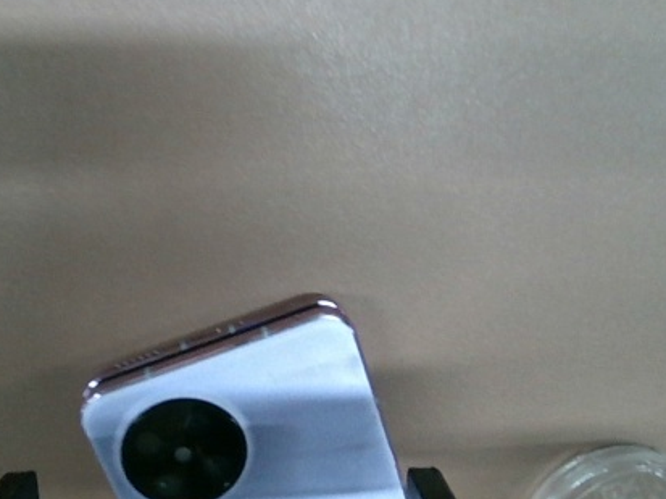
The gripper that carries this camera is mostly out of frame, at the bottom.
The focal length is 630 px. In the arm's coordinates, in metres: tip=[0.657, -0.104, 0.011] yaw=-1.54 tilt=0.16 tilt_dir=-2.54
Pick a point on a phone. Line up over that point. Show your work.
Phone: at (278, 428)
Where the gripper would land: (223, 471)
Gap right in the picture ≈ 0.015 m
Gap up in the picture ≈ 0.012 m
Picture right, in the arm's axes = (cos(yaw), sin(yaw)) = (cos(-1.54), sin(-1.54)) = (0.031, -1.000)
Picture up, in the arm's axes = (-sin(yaw), cos(yaw)) = (1.000, 0.031)
Move = gap right × picture right + gap up × picture up = 0.015 × (0.031, -1.000) + 0.012 × (1.000, 0.031) = (0.012, -0.015) m
New position = tip + move = (0.657, -0.104) + (0.012, -0.015) = (0.669, -0.119) m
Length of the move = √(0.012² + (-0.015)²) = 0.019 m
Already lined up (within 0.02 m)? 0.019 < 0.02, so yes
